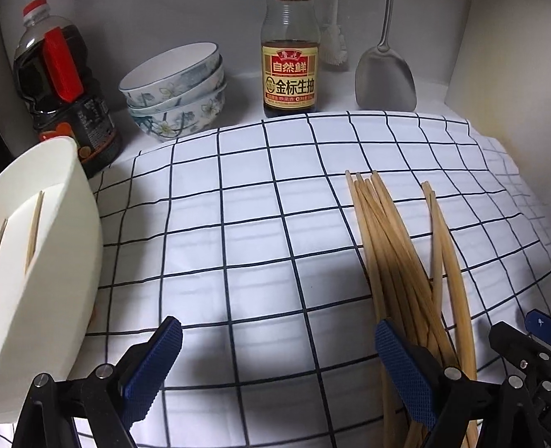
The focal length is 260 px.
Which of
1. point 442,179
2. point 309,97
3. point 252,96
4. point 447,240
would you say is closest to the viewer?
point 447,240

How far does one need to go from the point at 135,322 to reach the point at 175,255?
5.8cm

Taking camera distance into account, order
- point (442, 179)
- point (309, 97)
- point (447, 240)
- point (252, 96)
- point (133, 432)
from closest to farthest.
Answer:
1. point (133, 432)
2. point (447, 240)
3. point (442, 179)
4. point (309, 97)
5. point (252, 96)

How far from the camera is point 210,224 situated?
0.20 m

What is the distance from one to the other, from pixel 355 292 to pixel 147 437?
0.17 metres

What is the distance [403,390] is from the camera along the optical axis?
7.0cm

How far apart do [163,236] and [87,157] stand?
0.17 m

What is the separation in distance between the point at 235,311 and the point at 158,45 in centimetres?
33.8

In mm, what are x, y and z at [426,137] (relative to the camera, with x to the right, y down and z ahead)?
(179, -109, 255)

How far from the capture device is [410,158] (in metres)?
0.24

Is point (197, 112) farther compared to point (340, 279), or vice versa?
point (197, 112)

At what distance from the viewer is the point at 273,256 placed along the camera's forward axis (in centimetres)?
17.6

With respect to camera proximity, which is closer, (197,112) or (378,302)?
(378,302)

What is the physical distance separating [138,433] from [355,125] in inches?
12.90

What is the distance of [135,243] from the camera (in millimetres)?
188

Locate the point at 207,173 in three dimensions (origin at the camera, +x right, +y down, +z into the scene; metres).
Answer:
(-0.063, -0.047, 0.226)

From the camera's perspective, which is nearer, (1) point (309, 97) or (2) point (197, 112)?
(2) point (197, 112)

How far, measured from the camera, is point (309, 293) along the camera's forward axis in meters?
0.16

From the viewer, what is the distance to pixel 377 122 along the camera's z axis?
0.26 m

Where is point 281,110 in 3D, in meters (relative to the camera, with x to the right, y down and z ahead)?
(0.007, -0.132, 0.275)

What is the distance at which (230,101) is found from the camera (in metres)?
0.33

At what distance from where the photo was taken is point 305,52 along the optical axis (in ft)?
0.72

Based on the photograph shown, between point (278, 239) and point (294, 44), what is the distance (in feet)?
0.66
